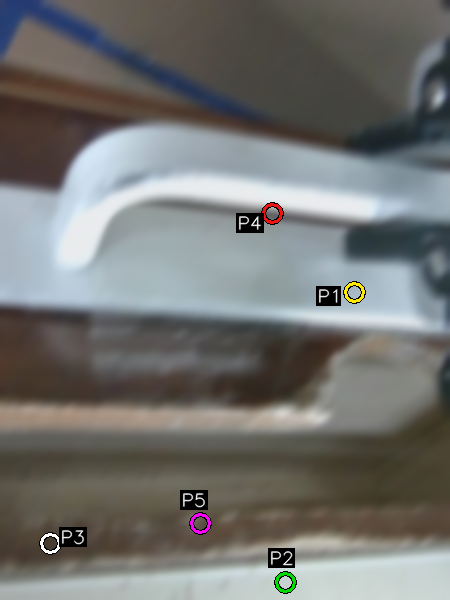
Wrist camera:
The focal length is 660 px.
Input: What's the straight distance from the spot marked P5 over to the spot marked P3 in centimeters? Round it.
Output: 4 centimetres
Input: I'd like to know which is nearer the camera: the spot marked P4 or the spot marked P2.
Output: The spot marked P4
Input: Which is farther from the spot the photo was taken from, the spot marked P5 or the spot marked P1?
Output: The spot marked P5
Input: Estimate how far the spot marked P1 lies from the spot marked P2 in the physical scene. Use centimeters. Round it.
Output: 10 centimetres
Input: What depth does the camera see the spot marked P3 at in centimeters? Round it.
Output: 18 centimetres
